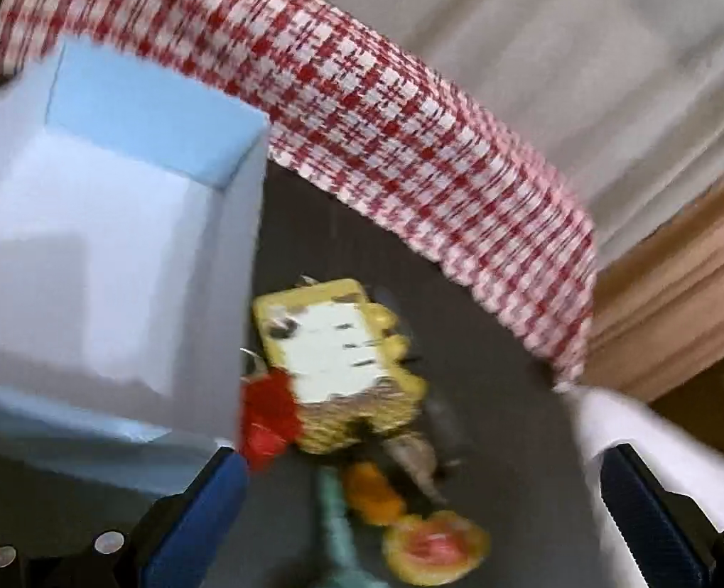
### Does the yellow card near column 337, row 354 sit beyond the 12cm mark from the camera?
yes

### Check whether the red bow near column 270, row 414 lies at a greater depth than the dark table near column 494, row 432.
no

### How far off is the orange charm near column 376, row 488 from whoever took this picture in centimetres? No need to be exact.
20

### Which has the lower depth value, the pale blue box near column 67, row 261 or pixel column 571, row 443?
pale blue box near column 67, row 261

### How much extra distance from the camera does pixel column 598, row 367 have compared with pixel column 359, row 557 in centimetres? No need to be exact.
124

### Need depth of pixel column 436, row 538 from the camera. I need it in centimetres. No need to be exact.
20

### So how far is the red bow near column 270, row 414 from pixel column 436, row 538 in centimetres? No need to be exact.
11

